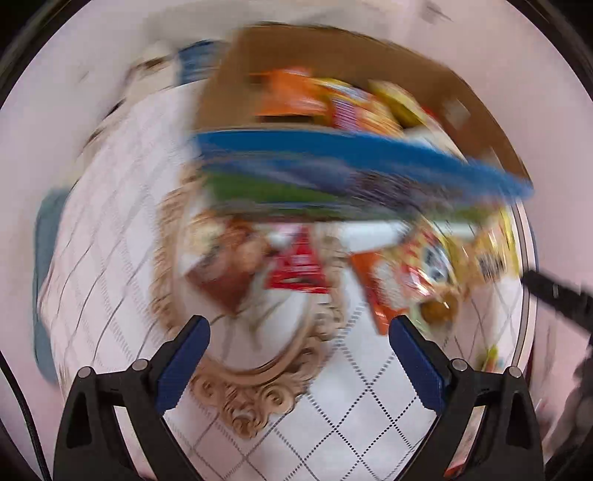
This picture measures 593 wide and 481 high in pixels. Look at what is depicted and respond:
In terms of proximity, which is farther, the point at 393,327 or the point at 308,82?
the point at 308,82

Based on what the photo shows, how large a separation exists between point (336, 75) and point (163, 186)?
28.9cm

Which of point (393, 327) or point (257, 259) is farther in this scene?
point (257, 259)

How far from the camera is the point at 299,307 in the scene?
208mm

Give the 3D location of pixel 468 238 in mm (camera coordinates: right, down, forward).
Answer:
(204, -15, 217)

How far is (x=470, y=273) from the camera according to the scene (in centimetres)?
20.8

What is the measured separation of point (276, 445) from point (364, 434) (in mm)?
97

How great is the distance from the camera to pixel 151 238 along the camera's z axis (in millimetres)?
228

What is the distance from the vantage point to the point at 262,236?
22.1 centimetres

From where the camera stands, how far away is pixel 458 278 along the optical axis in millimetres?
207

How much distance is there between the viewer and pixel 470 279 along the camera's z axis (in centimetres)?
20.8

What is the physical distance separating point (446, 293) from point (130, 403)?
0.811ft

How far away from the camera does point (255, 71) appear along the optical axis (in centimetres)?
25.1

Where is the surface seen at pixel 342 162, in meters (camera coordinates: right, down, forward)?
(0.028, -0.056, 0.133)

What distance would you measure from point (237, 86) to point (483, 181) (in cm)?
27.4

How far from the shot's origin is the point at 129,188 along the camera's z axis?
23.7 centimetres

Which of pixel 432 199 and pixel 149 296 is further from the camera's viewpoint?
pixel 149 296
